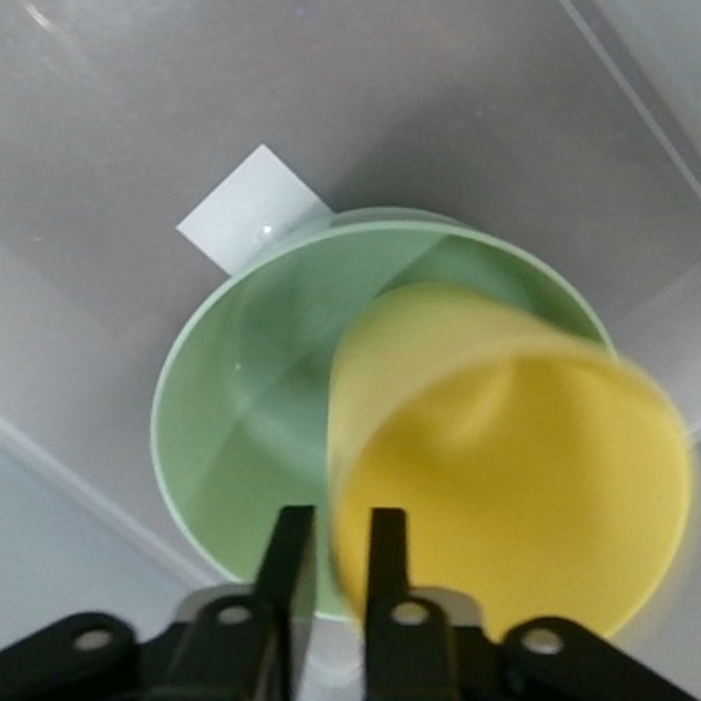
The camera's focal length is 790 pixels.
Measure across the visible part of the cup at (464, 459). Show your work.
Real size ≈ 7.8 cm
Opposite edges: (326, 439), (697, 495)
Apparent size = √((697 − 326)² + (495 − 439)²) = 375 px
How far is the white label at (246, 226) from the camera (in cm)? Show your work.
Real size ≈ 3.5 cm
Opposite edges: (211, 262), (296, 177)
Apparent size = √((296 − 211)² + (262 − 177)²) = 120 px
Distance from the camera = focal length × real size ÷ apparent size = 790 × 3.5 ÷ 120 = 23.0 cm
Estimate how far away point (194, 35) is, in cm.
20.4
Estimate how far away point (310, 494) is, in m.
0.246
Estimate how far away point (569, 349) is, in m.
0.178
